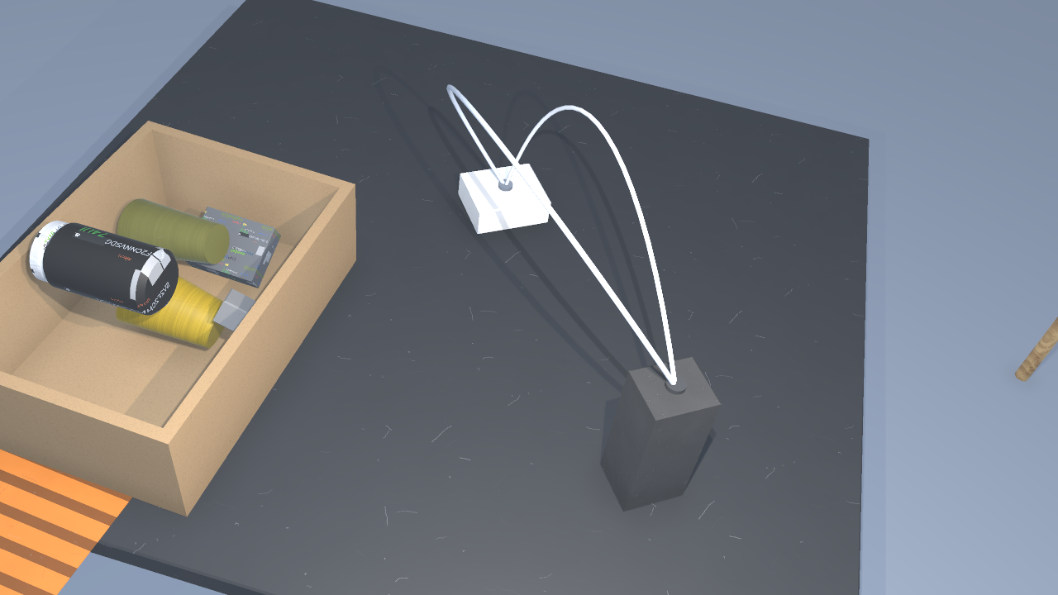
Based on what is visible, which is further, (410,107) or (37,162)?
(37,162)

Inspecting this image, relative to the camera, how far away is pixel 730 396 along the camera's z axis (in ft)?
3.633

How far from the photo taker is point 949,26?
307.6 centimetres

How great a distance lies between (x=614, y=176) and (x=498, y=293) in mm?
289

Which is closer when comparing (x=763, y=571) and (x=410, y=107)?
(x=763, y=571)

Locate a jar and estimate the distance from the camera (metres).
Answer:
(104, 266), 0.935 metres

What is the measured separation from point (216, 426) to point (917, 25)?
109.77 inches

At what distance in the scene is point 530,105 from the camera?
1.446 meters

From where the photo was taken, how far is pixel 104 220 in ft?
3.557

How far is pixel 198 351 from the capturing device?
3.468 feet

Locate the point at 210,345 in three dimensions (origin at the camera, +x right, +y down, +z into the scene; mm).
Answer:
(-340, 51, 1040)

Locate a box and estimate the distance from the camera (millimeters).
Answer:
(242,249), 1115 millimeters

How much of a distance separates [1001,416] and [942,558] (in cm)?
40.0

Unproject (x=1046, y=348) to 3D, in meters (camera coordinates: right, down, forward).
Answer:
(1.047, 0.103, 1.977)

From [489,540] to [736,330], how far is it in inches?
16.51

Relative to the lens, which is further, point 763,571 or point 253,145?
point 253,145

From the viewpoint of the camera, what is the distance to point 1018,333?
2.151 meters

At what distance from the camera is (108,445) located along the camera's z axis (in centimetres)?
87.5

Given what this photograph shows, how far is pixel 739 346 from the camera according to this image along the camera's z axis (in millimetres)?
1162
